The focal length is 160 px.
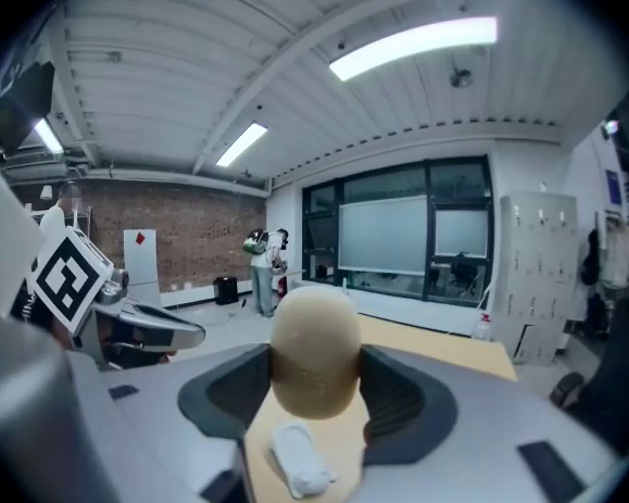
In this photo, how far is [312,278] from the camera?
2.44m

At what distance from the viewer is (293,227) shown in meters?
2.26

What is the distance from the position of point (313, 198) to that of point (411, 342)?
2.24 meters

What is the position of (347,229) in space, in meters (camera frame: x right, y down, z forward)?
(0.405, -0.273, 1.991)

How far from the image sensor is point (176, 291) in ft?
5.55

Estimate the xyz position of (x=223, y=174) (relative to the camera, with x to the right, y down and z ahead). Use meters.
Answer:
(-1.290, -1.111, 2.063)

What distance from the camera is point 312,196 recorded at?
7.746 feet

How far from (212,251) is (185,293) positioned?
0.67 m

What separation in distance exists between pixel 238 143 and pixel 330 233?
145.9 centimetres

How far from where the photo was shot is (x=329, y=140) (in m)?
1.50

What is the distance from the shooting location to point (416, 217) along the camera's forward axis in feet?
4.79

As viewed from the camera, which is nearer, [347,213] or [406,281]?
[406,281]

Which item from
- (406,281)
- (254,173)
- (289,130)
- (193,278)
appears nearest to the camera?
(289,130)

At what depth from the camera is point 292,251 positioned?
90.46 inches

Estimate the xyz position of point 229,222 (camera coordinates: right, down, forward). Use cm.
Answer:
(-122.6, -43.9, 221.5)

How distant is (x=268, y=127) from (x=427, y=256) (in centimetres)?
190.1

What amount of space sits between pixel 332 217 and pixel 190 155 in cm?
186.3

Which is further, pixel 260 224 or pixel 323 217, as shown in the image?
pixel 260 224

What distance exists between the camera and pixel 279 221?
7.980 feet

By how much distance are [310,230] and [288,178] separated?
2.660 ft

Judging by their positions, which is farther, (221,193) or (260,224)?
(260,224)

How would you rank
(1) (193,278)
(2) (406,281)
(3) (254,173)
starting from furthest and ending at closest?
(3) (254,173) > (1) (193,278) > (2) (406,281)

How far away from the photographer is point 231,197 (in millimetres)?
2213
